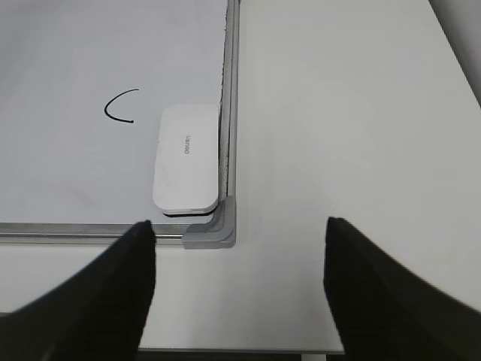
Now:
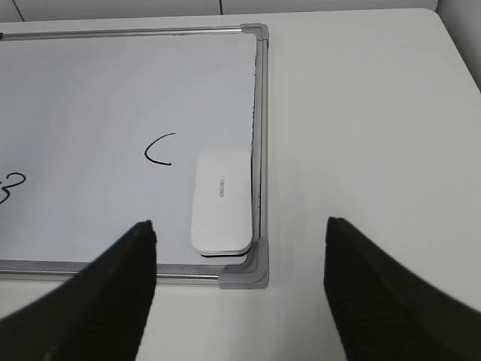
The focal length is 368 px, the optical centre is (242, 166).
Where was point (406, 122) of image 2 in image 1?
[379, 82]
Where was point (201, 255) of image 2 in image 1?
[164, 214]
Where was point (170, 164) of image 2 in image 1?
[132, 121]
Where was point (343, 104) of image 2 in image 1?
[317, 62]
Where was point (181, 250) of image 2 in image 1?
[143, 209]
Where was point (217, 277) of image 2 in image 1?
[181, 236]
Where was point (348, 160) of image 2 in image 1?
[320, 119]
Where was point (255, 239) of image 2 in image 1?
[222, 198]
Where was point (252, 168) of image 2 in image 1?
[220, 126]
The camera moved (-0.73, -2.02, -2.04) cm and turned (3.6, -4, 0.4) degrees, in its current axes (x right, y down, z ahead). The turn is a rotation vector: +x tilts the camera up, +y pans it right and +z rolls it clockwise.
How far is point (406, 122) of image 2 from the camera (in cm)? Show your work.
In image 1: (379, 82)
Lens distortion: small
Without the rotation = (379, 82) rotated by (-3.6, 4, -0.4) degrees = (407, 103)
Shift in y = 103 − 122 = -19 px
Pixels from centre = 103 − 166 = -63 px
Depth = (focal length × move down − pixels from centre × move ahead) / shift = (368 × (-2.02) − (-63) × (-2.04)) / (-19) = (-743.36 − 128.52) / (-19) = -871.88 / (-19) = 45.9 cm
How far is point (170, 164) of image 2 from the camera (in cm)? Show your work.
In image 1: (132, 121)
Lens distortion: small
Without the rotation = (132, 121) rotated by (-3.6, 4, -0.4) degrees = (160, 146)
Shift in y = 146 − 164 = -18 px
Pixels from centre = 146 − 166 = -20 px
Depth = (focal length × move down − pixels from centre × move ahead) / shift = (368 × (-2.02) − (-20) × (-2.04)) / (-18) = (-743.36 − 40.8) / (-18) = -784.16 / (-18) = 43.6 cm
